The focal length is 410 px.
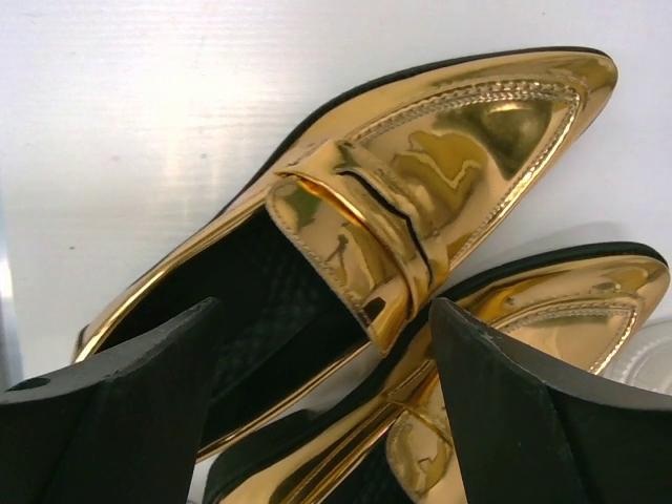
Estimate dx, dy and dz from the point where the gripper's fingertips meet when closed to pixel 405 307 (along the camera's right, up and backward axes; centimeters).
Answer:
(3.1, 0.0, -1.2)

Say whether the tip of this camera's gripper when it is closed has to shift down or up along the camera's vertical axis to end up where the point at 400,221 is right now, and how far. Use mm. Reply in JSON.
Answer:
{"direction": "up", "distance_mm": 34}

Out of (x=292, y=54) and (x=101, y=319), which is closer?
(x=101, y=319)

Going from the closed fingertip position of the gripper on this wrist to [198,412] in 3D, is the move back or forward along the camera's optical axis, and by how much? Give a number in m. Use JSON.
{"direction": "back", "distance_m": 0.065}

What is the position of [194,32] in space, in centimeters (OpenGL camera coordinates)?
(-7.1, 11.3, -20.6)

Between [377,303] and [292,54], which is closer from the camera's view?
[377,303]

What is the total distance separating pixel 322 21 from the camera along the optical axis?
0.213m

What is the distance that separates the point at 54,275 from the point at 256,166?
12.3 centimetres

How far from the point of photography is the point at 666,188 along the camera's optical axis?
0.252m

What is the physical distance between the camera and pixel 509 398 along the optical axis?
69 mm

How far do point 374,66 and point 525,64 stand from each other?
0.246 feet

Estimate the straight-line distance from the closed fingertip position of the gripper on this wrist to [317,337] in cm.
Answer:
3.3

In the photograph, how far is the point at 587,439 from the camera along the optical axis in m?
0.045

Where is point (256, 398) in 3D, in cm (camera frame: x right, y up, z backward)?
(-3.0, -5.5, -15.8)

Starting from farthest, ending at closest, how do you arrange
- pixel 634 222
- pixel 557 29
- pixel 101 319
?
pixel 634 222, pixel 557 29, pixel 101 319

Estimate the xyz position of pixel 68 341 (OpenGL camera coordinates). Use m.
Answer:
(-0.148, -0.048, -0.225)

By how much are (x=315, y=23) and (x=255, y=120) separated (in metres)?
0.059

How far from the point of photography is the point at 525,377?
0.076 meters

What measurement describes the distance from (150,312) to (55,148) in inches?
4.83

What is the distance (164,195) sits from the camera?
0.716 ft

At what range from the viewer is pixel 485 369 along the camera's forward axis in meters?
0.089

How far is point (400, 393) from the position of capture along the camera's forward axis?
20.3 centimetres

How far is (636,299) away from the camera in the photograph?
0.680 feet

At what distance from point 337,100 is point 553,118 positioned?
10.4 cm

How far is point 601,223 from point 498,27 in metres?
0.131

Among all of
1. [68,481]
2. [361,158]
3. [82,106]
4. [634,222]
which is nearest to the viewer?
[68,481]

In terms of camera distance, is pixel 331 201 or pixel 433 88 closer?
pixel 331 201
